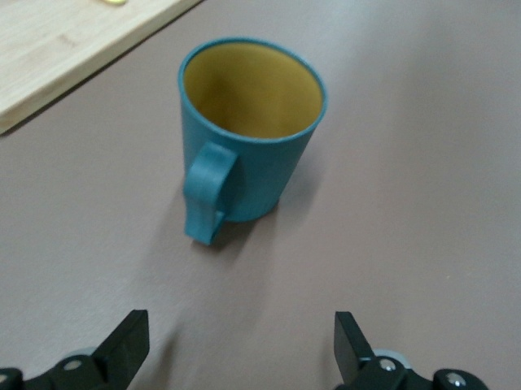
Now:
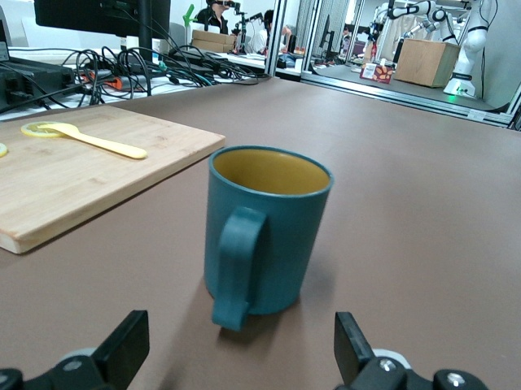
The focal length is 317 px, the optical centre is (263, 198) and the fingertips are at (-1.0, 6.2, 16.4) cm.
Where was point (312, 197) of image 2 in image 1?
[293, 139]
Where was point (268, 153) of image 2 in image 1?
[255, 52]
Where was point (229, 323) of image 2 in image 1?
[200, 239]
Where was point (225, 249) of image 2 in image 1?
[190, 192]
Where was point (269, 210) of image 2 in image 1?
[242, 151]
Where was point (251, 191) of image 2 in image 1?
[222, 131]
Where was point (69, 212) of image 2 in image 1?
[40, 87]
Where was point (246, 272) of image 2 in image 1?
[212, 211]
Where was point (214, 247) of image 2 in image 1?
[186, 169]
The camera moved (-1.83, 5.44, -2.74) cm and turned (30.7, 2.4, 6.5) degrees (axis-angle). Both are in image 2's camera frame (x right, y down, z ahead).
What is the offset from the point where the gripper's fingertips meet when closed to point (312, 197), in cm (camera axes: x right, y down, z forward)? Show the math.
In image 1: (293, 139)
Lens distortion: small
Without the rotation = (293, 139) rotated by (-30.7, -2.4, -6.5) degrees = (283, 311)
Disparity in y = 311 - 197 = 114 px
Pixels from centre = 311 - 198 = 113 px
Depth = (focal length × move down - pixels from centre × move ahead) / disparity = (317 × 5.44 - 113 × (-2.74)) / 114 = (1724.48 - (-309.62)) / 114 = 2034.1 / 114 = 17.8 cm
Right of the camera = (x - centre x) × depth / focal length = (312 - 263) × 17.8 / 317 = 2.8 cm
Down from the camera = (y - centre y) × depth / focal length = (197 - 198) × 17.8 / 317 = -0.1 cm
From the fingertips = (right, down, depth) - fingertips = (2.8, -0.1, 17.8) - (-1.0, 6.2, 16.4) = (3.8, -6.3, 1.4) cm
Would closing now pinch that exact spot? no
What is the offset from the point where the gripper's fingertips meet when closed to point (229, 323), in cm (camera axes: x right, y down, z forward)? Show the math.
In image 1: (200, 239)
Lens distortion: small
Without the rotation = (200, 239) rotated by (-30.7, -2.4, -6.5) degrees = (185, 459)
Disparity in y = 459 - 323 = 136 px
Pixels from centre = 459 - 198 = 261 px
Depth = (focal length × move down - pixels from centre × move ahead) / disparity = (317 × 5.44 - 261 × (-2.74)) / 136 = (1724.48 - (-715.14)) / 136 = 2439.62 / 136 = 17.9 cm
Right of the camera = (x - centre x) × depth / focal length = (229 - 263) × 17.9 / 317 = -1.9 cm
Down from the camera = (y - centre y) × depth / focal length = (323 - 198) × 17.9 / 317 = 7.1 cm
From the fingertips = (right, down, depth) - fingertips = (-1.9, 7.1, 17.9) - (-1.0, 6.2, 16.4) = (-0.9, 0.9, 1.5) cm
Would closing now pinch that exact spot? maybe
